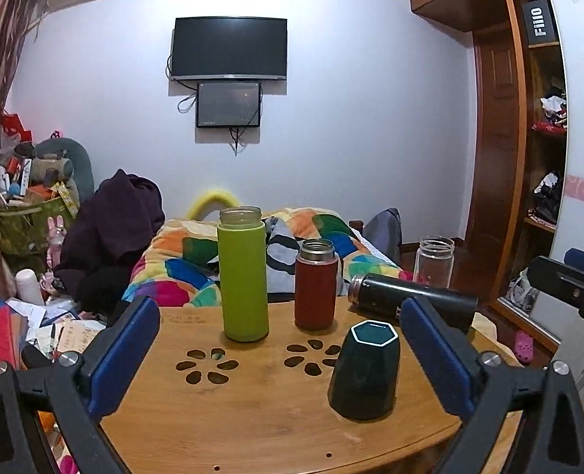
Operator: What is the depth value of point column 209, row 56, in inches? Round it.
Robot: 58 in
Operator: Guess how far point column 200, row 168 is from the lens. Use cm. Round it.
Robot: 177 cm
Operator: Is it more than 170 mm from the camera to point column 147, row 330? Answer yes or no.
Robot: no
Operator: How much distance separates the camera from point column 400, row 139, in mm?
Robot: 2020 mm
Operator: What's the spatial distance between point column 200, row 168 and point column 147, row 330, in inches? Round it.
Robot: 71 in
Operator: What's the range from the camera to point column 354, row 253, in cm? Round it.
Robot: 95 cm
